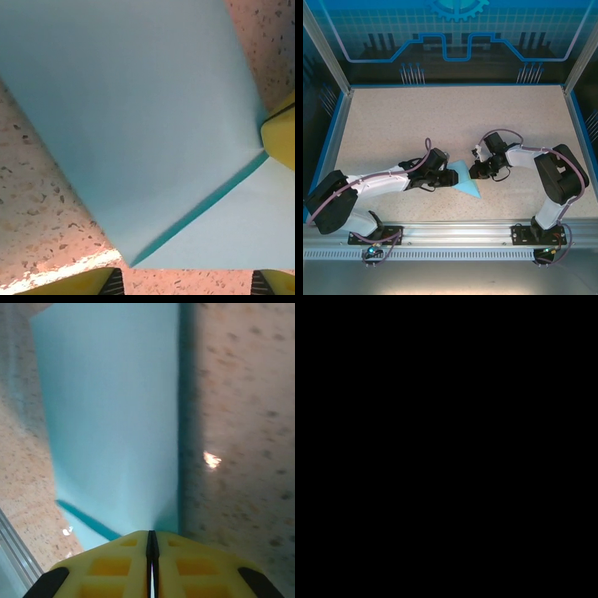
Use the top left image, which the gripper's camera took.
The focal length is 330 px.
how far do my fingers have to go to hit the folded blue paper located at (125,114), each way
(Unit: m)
Left: 0.025 m, then up: 0.031 m, then forward: 0.057 m
